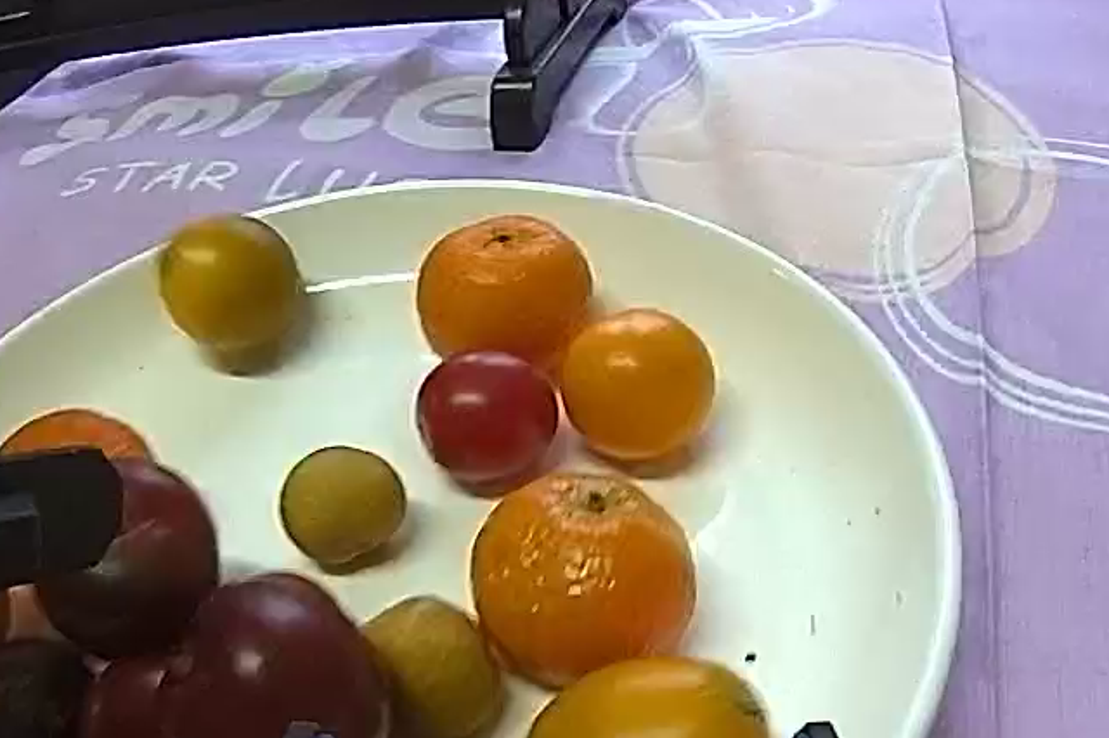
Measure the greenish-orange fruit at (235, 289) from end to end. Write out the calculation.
True size ≈ 3.7 cm
Endpoints: (186, 337), (285, 241)
Size in pixels = √((285 − 186)² + (337 − 241)²) = 138 px
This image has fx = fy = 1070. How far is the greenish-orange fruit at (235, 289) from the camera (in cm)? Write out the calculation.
Distance from the camera = focal length × true size / size in pixels = 1070 × 3.7 / 138 = 28.7 cm
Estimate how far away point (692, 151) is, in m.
0.36
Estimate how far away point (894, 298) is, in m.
0.29
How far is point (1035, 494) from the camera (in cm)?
23.0
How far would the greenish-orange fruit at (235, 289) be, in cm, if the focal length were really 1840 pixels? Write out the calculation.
Distance from the camera = focal length × true size / size in pixels = 1840 × 3.7 / 138 = 49.3 cm
